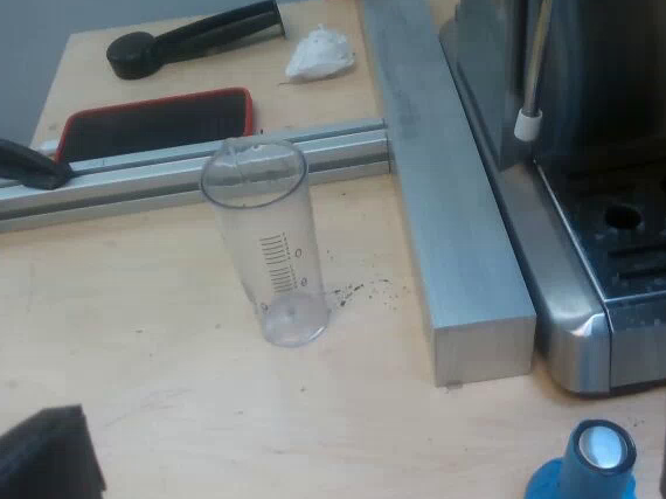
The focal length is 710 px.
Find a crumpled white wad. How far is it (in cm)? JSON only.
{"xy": [319, 54], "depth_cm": 58.0}
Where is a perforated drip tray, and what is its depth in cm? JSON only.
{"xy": [656, 238], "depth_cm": 36.1}
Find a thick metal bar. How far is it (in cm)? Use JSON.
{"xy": [451, 209], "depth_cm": 39.8}
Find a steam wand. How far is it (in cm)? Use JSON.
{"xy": [533, 104], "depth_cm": 37.5}
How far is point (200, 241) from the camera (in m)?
0.477
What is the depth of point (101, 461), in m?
0.373
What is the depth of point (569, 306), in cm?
34.1
